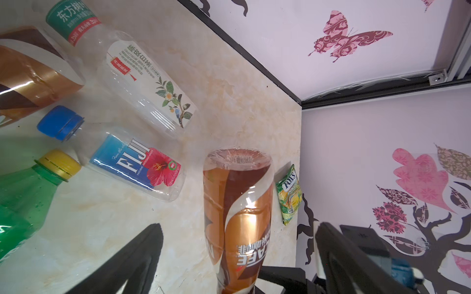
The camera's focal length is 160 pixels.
Prompt: In a top-to-bottom list of what's in the photo, would the green-and-red label located at (71, 20) be placed after the white label located at (150, 86)?
Response: No

Prompt: From the viewpoint of someone facing the lens, which side is the white label located at (150, 86) on when compared to the green-and-red label located at (71, 20), right or left?
Response: Left

Prompt: Which direction, left or right, would you tug the white label located at (150, 86) to get it nearer the middle of the image?
Response: Right

